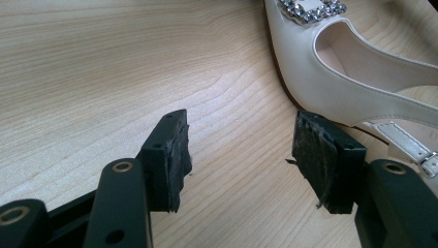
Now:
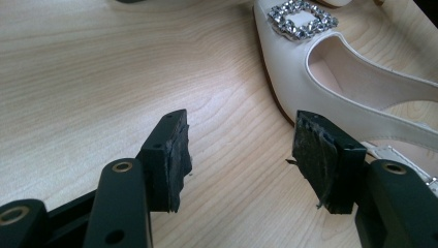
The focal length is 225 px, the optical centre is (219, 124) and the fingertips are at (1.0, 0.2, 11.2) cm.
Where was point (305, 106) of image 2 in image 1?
[312, 90]
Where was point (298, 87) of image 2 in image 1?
[305, 69]
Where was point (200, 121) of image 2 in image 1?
[209, 98]
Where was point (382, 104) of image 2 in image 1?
[388, 90]
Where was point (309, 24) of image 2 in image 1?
[317, 9]
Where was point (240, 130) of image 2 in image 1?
[247, 109]
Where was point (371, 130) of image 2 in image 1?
[375, 110]
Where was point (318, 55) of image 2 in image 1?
[326, 42]
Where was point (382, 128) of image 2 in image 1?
[386, 108]
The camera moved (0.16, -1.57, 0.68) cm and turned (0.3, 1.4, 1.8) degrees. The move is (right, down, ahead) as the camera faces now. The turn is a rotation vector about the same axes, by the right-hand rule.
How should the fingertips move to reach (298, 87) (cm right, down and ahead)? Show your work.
Same point in image 1: (305, 69)
Lens distortion: small
Without the rotation = (305, 69) rotated by (-0.3, -1.4, -1.8) degrees = (297, 68)
Shift in y = 68 - 87 = -19 px
Pixels from centre = 68 - 124 = -56 px
Depth = (focal length * move down - pixels from centre * move ahead) / shift = (225 * (-1.57) - (-56) * 0.68) / (-19) = (-353.25 - (-38.08)) / (-19) = -315.17 / (-19) = 16.6 cm
Right of the camera = (x - centre x) * depth / focal length = (298 - 219) * 16.6 / 225 = 5.8 cm
Down from the camera = (y - centre y) * depth / focal length = (87 - 124) * 16.6 / 225 = -2.7 cm
From the fingertips = (right, down, depth) - fingertips = (5.8, -2.7, 16.6) - (1.0, 0.2, 11.2) = (4.8, -2.9, 5.4) cm
Would closing now pinch that exact spot? no
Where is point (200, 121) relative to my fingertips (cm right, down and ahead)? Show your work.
Same point in image 1: (209, 98)
Lens distortion: small
Without the rotation = (209, 98) rotated by (-0.3, -1.4, -1.8) degrees = (203, 100)
Shift in y = 100 - 121 = -21 px
Pixels from centre = 100 - 124 = -24 px
Depth = (focal length * move down - pixels from centre * move ahead) / shift = (225 * (-1.57) - (-24) * 0.68) / (-21) = (-353.25 - (-16.32)) / (-21) = -336.93 / (-21) = 16.0 cm
Right of the camera = (x - centre x) * depth / focal length = (200 - 219) * 16.0 / 225 = -1.4 cm
Down from the camera = (y - centre y) * depth / focal length = (121 - 124) * 16.0 / 225 = -0.2 cm
From the fingertips = (right, down, depth) - fingertips = (-1.4, -0.2, 16.0) - (1.0, 0.2, 11.2) = (-2.4, -0.4, 4.8) cm
Would closing now pinch that exact spot? no
